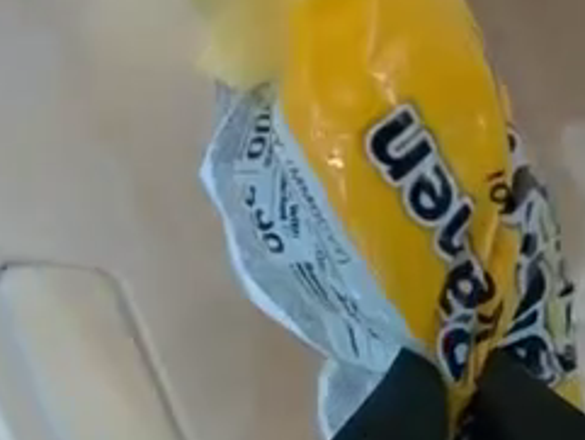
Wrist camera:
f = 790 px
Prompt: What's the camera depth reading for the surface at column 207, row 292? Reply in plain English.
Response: Its depth is about 22.3 centimeters.

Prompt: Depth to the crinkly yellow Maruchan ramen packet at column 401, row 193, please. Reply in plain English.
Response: I'd estimate 9.8 centimeters.

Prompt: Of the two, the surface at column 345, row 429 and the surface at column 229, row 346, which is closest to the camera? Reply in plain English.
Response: The surface at column 345, row 429 is nearer.

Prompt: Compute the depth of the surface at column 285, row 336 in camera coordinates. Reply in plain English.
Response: Estimated at 22.2 centimeters.

